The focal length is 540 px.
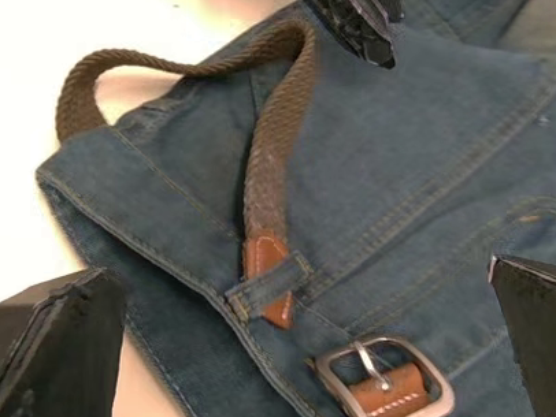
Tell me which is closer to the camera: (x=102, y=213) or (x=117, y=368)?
(x=117, y=368)

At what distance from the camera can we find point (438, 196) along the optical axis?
0.762 ft

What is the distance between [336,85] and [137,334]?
14.6 cm

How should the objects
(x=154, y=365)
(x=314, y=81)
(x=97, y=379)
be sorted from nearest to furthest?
(x=97, y=379), (x=154, y=365), (x=314, y=81)

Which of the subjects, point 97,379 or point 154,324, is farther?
point 154,324

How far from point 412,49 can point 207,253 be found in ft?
0.51

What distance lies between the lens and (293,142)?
0.779 ft

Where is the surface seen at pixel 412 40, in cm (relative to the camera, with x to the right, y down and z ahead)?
(6.8, -8.6, 27.8)

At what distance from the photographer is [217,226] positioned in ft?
0.69

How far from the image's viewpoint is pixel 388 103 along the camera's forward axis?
0.26 metres

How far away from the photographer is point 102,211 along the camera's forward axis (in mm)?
201

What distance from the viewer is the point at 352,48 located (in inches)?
9.71

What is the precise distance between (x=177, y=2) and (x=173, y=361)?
18.3 cm

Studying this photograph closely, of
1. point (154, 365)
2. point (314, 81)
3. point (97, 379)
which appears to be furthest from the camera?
point (314, 81)

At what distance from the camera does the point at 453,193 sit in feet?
0.77

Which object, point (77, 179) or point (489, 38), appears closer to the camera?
point (77, 179)

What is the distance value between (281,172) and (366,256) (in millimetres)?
49

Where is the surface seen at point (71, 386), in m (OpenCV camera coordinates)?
(-0.028, 0.024, 0.072)

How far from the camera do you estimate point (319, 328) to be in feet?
0.64

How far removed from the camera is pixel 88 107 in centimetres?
22.6

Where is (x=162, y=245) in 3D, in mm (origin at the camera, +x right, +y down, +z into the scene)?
(-43, 14, 197)

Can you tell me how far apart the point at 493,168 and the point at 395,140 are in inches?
1.80

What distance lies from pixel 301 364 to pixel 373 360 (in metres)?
0.03
